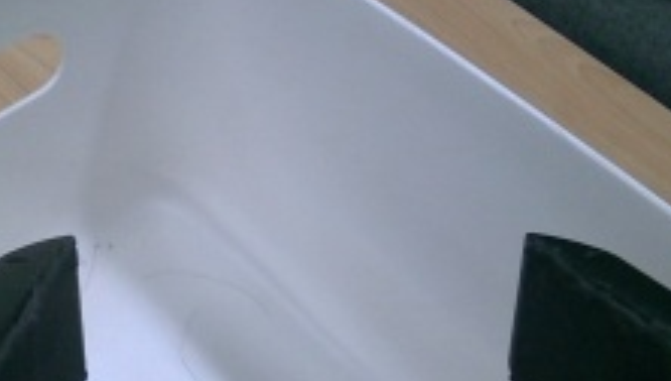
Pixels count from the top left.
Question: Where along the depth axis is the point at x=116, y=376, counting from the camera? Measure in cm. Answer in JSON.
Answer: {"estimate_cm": 24.7}

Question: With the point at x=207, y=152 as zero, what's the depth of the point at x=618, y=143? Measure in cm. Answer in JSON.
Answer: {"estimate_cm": 11.4}

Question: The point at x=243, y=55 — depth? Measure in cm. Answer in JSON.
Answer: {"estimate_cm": 21.9}

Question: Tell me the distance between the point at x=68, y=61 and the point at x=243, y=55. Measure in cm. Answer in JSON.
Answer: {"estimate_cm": 5.9}

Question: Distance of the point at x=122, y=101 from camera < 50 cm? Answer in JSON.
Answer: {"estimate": true}

